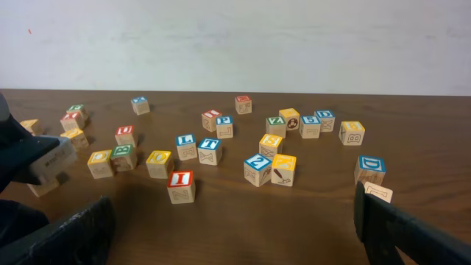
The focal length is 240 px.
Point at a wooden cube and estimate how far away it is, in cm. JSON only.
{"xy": [180, 187], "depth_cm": 29.9}
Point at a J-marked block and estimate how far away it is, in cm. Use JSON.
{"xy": [370, 169], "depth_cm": 31.6}
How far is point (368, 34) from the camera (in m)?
0.507
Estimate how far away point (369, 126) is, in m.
0.453
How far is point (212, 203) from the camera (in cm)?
31.2
